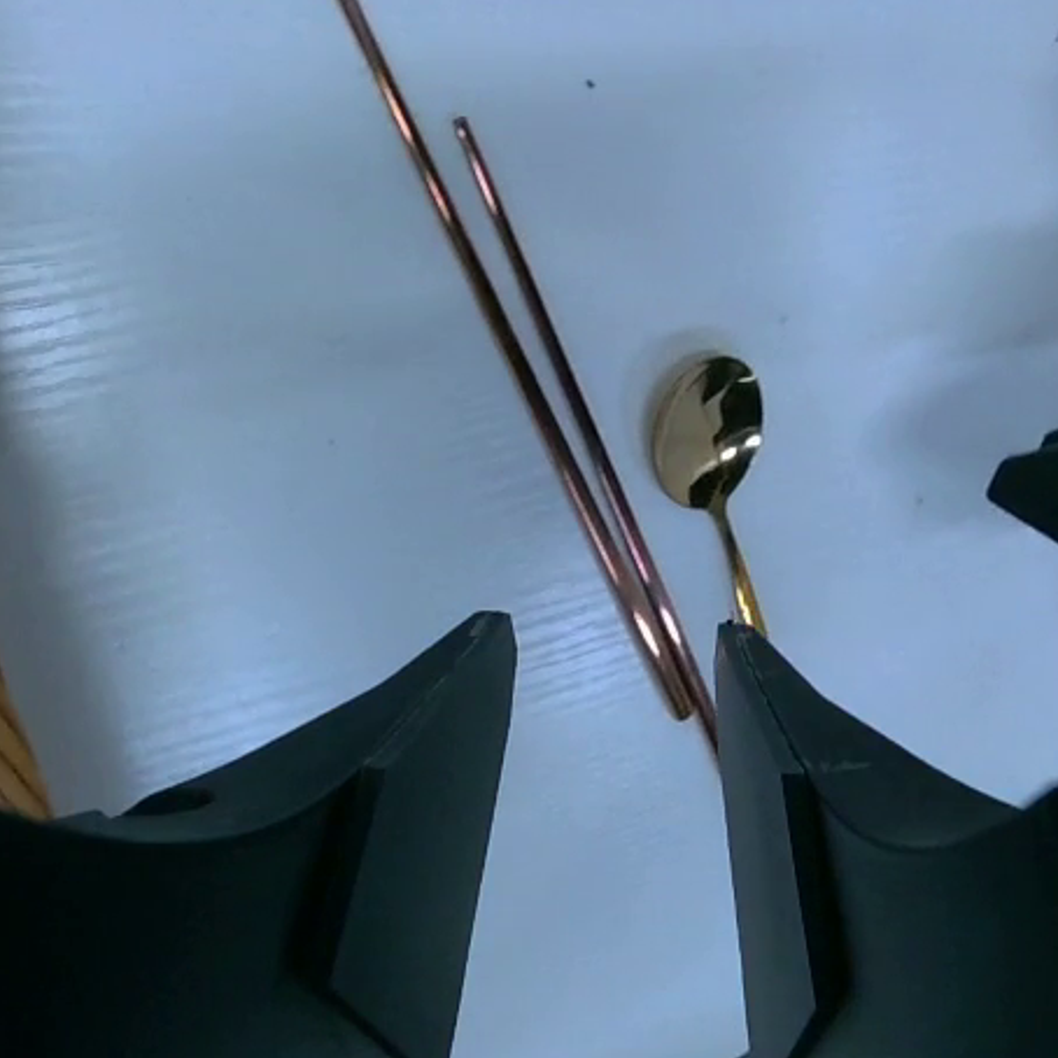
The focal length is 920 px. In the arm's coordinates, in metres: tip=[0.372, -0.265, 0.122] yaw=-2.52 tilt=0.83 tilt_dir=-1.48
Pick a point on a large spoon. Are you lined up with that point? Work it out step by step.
Large spoon: pixel (707, 420)
Where the gripper would land, going straight down: (427, 528)
Offset right in the picture: about 0.077 m
Offset up in the picture: about 0.027 m
Picture right, in the arm's axes = (cos(yaw), sin(yaw)) = (cos(-2.52), sin(-2.52)) = (-0.813, -0.582)
Picture up, in the arm's axes = (-sin(yaw), cos(yaw)) = (0.582, -0.813)
Move = offset right * picture right + offset up * picture up = 0.077 * (-0.813, -0.582) + 0.027 * (0.582, -0.813) = (-0.047, -0.067) m
Goal = tip + move = (0.372, -0.265) + (-0.047, -0.067) = (0.325, -0.332) m
Distance to move = sqrt((-0.047)^2 + (-0.067)^2) = 0.082 m
Lined up (within 0.02 m)? 0.082 >= 0.02, so no
